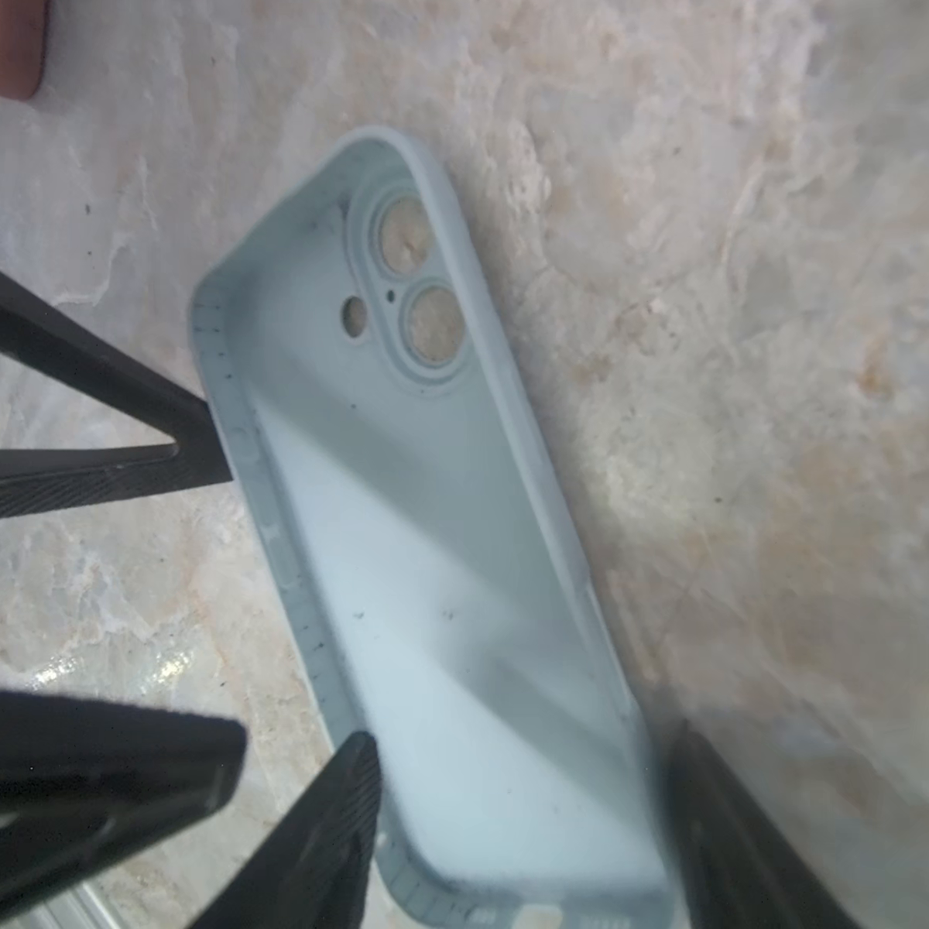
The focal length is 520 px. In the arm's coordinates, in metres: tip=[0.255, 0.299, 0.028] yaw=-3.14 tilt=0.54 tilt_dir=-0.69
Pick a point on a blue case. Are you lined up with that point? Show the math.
Blue case: at (432, 523)
Spot straight below the gripper: (543, 722)
Error right in the picture: about -0.025 m
Error up in the picture: about 0.037 m
Picture right, in the arm's axes = (cos(yaw), sin(yaw)) = (cos(-3.14), sin(-3.14)) = (-1.000, -0.002)
Picture up, in the arm's axes = (-sin(yaw), cos(yaw)) = (0.002, -1.000)
Move = error right * picture right + error up * picture up = -0.025 * (-1.000, -0.002) + 0.037 * (0.002, -1.000) = (0.025, -0.037) m
Target = tip + move = (0.255, 0.299) + (0.025, -0.037) = (0.280, 0.262) m
Length of the move = sqrt(0.025^2 + (-0.037)^2) = 0.045 m
Lined up (within 0.02 m)? 0.045 >= 0.02, so no
